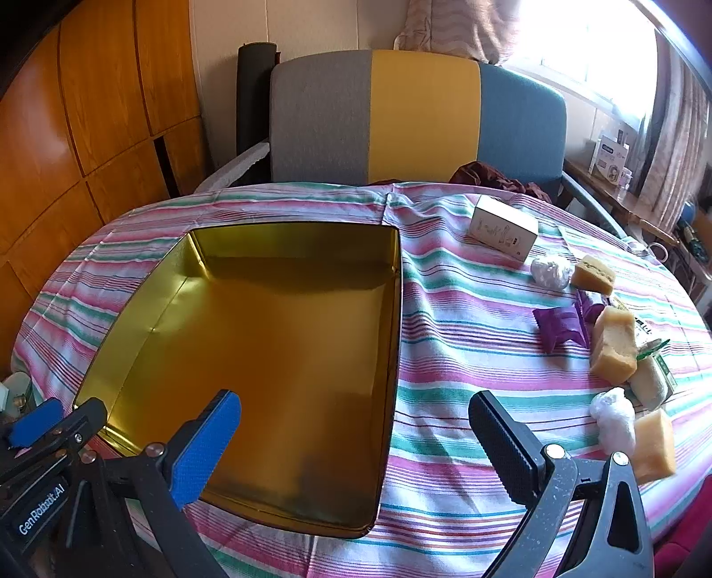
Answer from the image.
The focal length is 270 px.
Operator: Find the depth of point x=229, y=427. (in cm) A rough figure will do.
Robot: Approximately 10 cm
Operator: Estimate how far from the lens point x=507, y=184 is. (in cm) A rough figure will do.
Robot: Approximately 57 cm
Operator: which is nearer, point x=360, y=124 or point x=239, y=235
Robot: Point x=239, y=235
